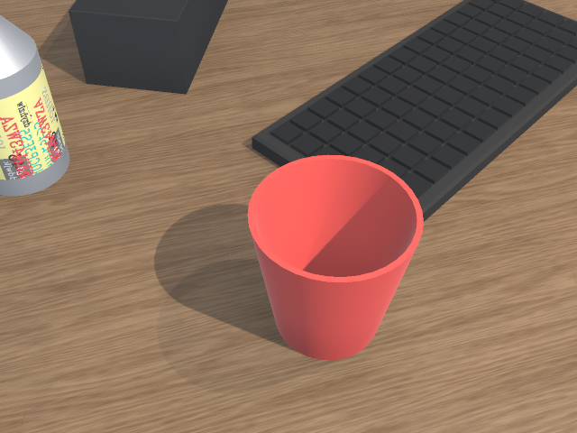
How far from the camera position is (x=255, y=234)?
312mm

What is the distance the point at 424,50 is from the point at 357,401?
0.309 meters

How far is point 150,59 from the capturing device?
506mm

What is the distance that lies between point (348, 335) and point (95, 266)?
0.164m

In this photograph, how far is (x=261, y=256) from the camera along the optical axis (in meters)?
0.315

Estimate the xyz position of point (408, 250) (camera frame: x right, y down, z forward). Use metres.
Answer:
(0.055, 0.015, 0.307)

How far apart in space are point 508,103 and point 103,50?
0.995 feet

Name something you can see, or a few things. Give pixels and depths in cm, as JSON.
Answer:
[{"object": "cup", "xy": [333, 239], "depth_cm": 38.2}]

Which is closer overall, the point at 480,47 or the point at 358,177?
the point at 358,177

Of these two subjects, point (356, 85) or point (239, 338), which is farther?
point (356, 85)

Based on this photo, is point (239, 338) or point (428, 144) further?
point (428, 144)

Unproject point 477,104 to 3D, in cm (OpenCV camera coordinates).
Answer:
(13.7, -8.2, 49.2)

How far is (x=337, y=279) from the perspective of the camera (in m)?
0.295

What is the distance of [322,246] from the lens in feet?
1.264

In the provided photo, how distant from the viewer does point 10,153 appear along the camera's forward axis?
422mm

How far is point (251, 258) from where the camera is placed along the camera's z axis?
0.412 meters

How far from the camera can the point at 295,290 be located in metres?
0.310

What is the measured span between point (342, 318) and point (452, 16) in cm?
35.3
